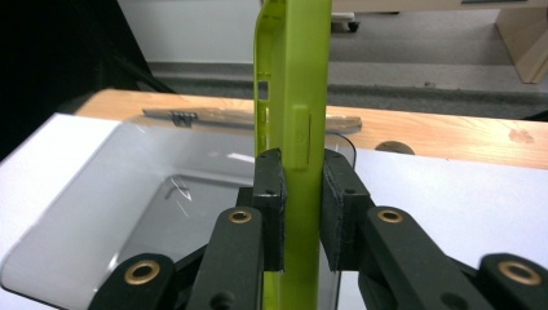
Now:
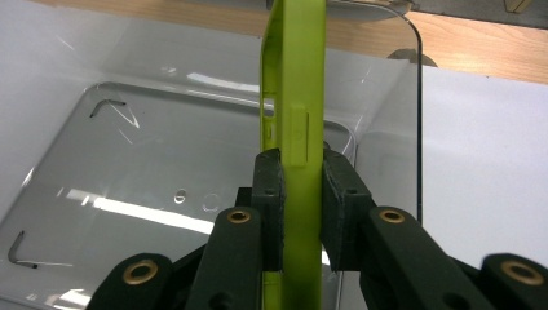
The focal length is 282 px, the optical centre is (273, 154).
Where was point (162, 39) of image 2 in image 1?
[213, 144]
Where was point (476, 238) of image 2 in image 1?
hidden
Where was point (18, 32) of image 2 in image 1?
[125, 144]
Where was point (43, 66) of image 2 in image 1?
[138, 165]
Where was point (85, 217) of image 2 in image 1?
hidden
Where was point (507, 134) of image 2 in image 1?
[462, 203]
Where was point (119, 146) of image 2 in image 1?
[183, 217]
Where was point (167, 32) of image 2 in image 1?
[216, 139]
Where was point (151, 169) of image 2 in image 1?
[203, 233]
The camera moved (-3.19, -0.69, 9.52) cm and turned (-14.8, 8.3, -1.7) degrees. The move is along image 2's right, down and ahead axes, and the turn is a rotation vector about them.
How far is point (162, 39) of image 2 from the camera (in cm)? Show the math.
Match in image 1: (213, 144)
Lens distortion: small
Without the rotation = (213, 144) rotated by (14.8, -8.3, 1.7) degrees = (166, 64)
Shift in y = 64 − 39 = 25 px
Pixels from centre = 64 − 154 = -90 px
Depth = (focal length × move down − pixels from centre × move ahead) / shift = (282 × (-0.69) − (-90) × 9.52) / 25 = (-194.58 − (-856.8)) / 25 = 662.22 / 25 = 26.5 cm
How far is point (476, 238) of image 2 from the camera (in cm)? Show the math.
Match in image 1: hidden, so can't triangulate
Estimated depth ≈ 17.9 cm
